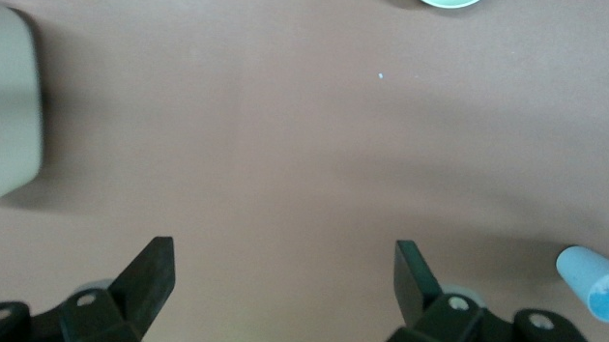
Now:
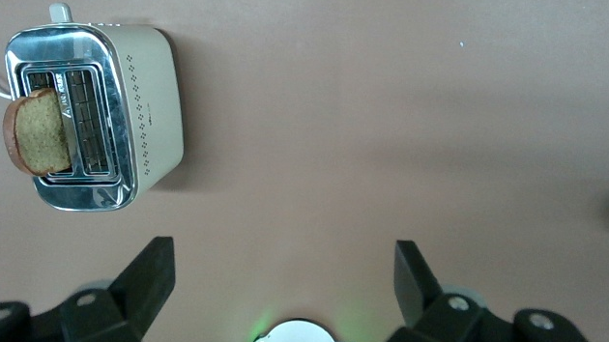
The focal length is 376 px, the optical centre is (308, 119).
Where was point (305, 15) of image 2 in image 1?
[204, 19]
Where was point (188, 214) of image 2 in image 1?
[44, 240]
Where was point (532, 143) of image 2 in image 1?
[446, 194]
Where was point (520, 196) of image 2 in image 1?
[429, 250]
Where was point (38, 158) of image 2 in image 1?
out of view
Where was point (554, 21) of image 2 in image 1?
[481, 64]
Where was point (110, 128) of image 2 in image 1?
out of view
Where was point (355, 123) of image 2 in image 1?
[252, 151]
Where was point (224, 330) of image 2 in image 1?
out of view
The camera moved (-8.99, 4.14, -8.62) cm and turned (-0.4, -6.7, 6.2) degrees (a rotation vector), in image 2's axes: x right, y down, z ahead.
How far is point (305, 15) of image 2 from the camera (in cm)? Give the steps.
Match in image 1: (204, 19)
Lens distortion: small
Without the rotation = (204, 19) rotated by (0.4, 6.7, -6.2) degrees = (240, 28)
Disparity in x = 240 - 305 = -65 px
Pixels from centre = 240 - 308 = -68 px
Depth = (focal length * move right - pixels from centre * move ahead) / disparity = (376 * (-8.99) - (-68) * (-8.62)) / (-65) = (-3380.24 - 586.16) / (-65) = -3966.4 / (-65) = 61.0 cm
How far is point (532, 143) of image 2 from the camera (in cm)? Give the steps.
Match in image 1: (446, 194)
Lens distortion: small
Without the rotation = (446, 194) rotated by (0.4, 6.7, -6.2) degrees = (506, 177)
Disparity in y = 177 - 143 = 34 px
Pixels from centre = 177 - 119 = 58 px
Depth = (focal length * move down - pixels from centre * move ahead) / disparity = (376 * 4.14 - 58 * (-8.62)) / 34 = (1556.64 - (-499.96)) / 34 = 2056.6 / 34 = 60.5 cm
